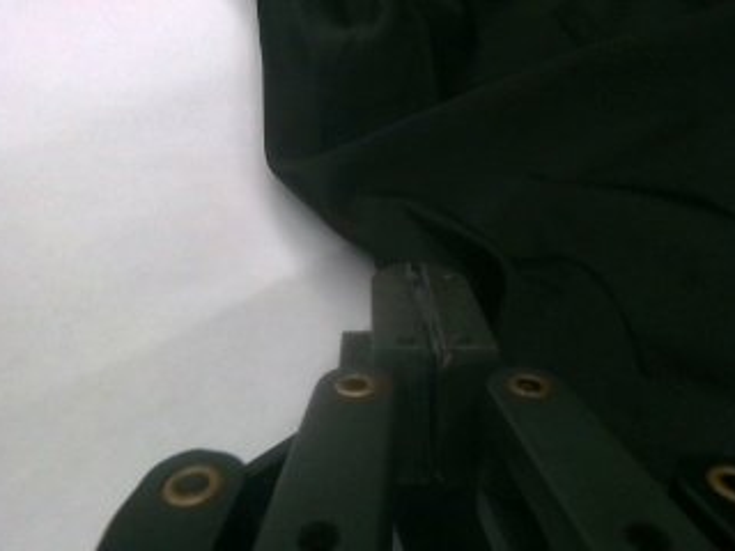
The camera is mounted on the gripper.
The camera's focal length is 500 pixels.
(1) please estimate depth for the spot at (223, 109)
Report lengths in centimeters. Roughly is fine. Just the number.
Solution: 14
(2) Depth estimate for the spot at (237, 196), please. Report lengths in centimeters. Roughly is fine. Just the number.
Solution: 13
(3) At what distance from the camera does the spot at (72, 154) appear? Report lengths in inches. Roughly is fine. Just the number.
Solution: 5
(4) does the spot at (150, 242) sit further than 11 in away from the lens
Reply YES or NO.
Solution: NO
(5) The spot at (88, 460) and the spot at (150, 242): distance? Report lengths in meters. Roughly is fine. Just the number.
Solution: 0.05
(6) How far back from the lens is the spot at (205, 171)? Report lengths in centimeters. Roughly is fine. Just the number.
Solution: 13
